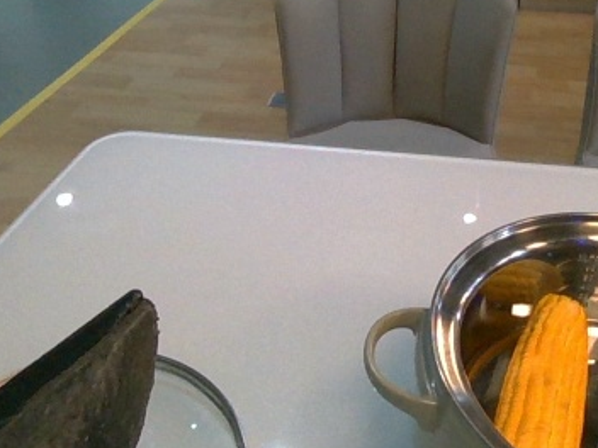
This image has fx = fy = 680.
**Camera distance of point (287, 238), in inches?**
Looks like 27.9 inches.

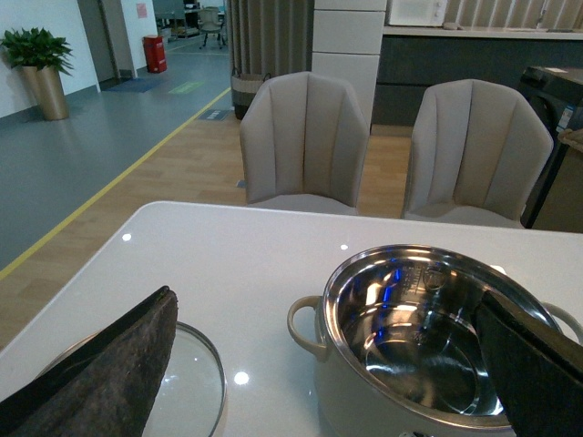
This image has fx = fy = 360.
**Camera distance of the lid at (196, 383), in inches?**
Looks like 18.2 inches.

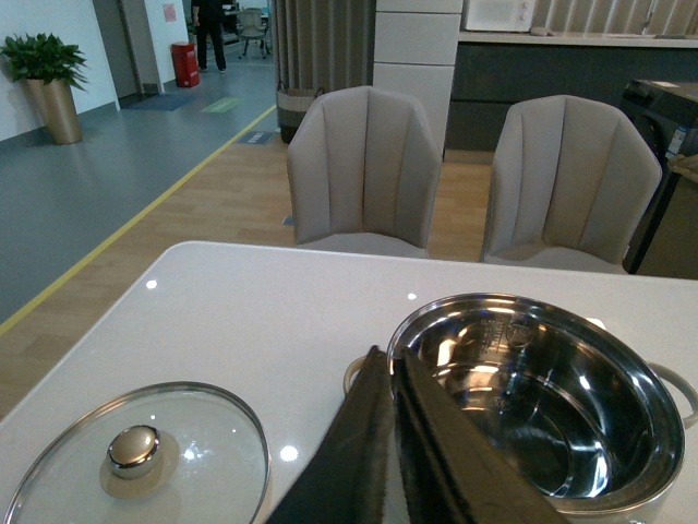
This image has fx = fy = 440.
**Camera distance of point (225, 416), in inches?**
Looks like 20.2 inches.

